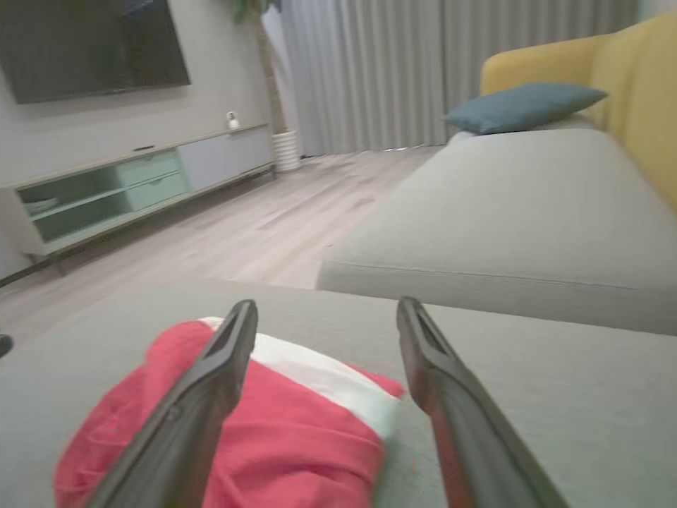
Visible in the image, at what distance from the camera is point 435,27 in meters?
3.20

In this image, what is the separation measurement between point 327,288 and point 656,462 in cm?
47.2

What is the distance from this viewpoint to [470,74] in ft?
10.69

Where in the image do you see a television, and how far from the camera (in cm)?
(82,45), 203.4 cm

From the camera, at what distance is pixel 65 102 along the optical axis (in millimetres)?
2028

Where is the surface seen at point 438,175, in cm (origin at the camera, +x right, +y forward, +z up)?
(25.3, 90.9, 19.8)

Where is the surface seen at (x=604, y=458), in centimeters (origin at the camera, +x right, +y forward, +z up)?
(14.5, 18.2, -11.1)

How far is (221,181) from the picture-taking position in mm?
2714

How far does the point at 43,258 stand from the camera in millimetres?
1881

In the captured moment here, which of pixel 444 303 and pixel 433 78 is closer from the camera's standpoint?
pixel 444 303

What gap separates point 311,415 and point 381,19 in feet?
12.87

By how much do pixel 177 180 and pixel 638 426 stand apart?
2597mm

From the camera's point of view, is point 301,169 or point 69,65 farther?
point 301,169

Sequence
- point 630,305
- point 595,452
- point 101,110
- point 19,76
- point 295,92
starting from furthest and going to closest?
point 295,92 → point 101,110 → point 19,76 → point 630,305 → point 595,452

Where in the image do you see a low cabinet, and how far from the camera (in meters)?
[139, 190], 2.131 meters

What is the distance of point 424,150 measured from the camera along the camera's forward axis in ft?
11.26

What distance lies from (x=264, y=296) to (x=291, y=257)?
1.08 meters

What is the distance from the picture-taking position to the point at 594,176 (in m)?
0.71

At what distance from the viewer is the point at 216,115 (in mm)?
3032
